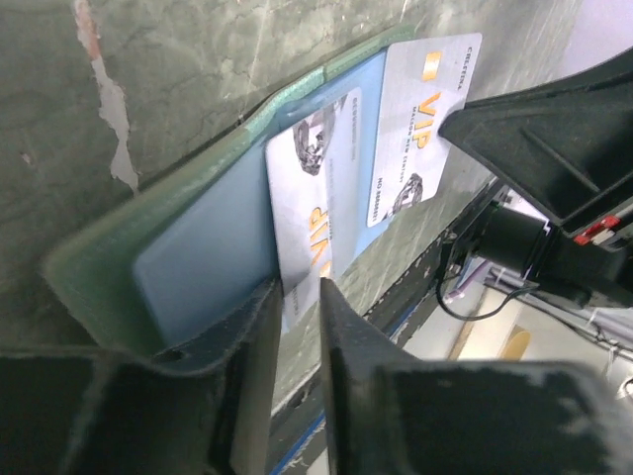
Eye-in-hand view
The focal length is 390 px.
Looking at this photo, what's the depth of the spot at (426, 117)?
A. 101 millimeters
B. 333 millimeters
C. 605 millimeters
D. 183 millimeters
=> D. 183 millimeters
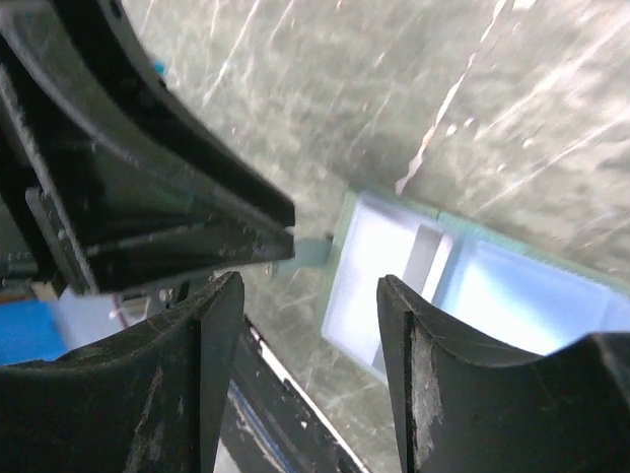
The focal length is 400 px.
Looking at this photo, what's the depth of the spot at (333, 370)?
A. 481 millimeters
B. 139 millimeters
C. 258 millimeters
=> C. 258 millimeters
